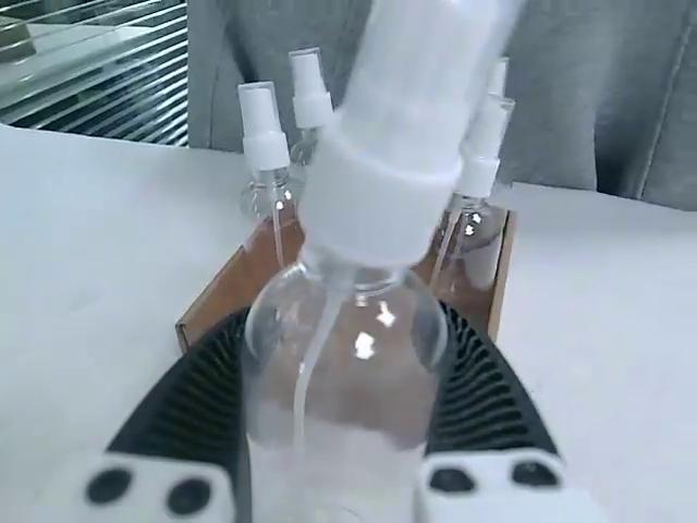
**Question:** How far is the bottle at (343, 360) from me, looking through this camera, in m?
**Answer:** 0.103 m

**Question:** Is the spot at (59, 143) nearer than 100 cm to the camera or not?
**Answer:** yes

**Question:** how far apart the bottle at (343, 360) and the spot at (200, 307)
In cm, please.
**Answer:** 18.8 cm

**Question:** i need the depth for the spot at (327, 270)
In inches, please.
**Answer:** 3.8 in

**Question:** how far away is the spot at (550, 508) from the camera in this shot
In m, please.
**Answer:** 0.074 m

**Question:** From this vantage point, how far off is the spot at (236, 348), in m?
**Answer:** 0.113 m

